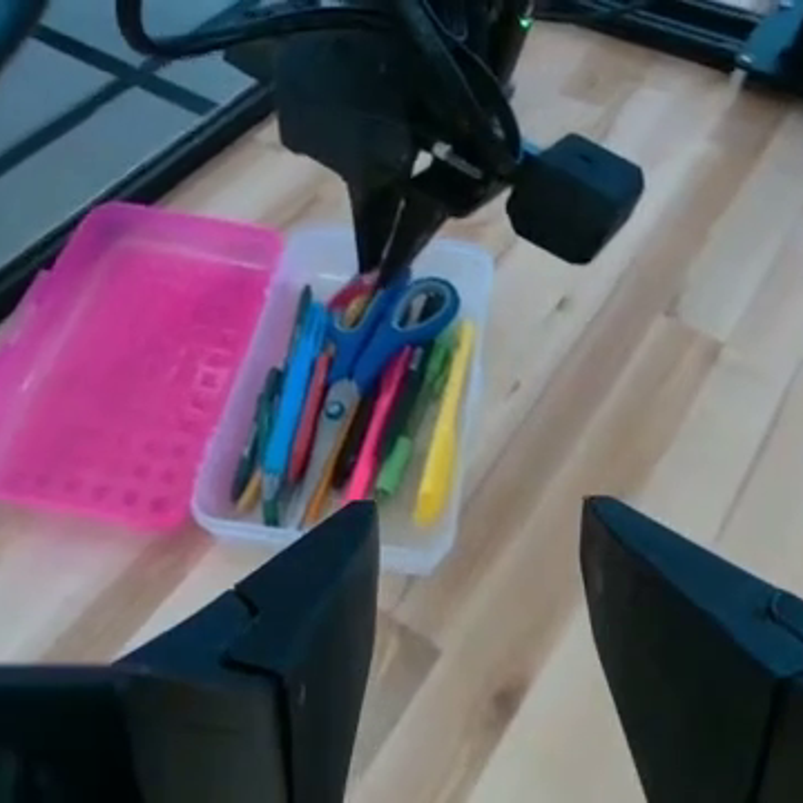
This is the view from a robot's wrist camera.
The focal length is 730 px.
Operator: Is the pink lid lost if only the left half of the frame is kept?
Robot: No
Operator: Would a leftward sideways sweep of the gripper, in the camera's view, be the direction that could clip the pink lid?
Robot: Yes
